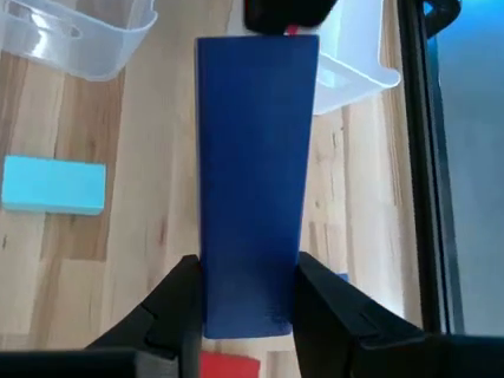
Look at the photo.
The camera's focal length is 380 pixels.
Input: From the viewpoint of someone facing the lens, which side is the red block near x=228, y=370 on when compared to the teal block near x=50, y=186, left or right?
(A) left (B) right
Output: A
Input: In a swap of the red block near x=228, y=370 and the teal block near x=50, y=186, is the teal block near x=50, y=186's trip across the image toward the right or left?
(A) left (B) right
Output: B
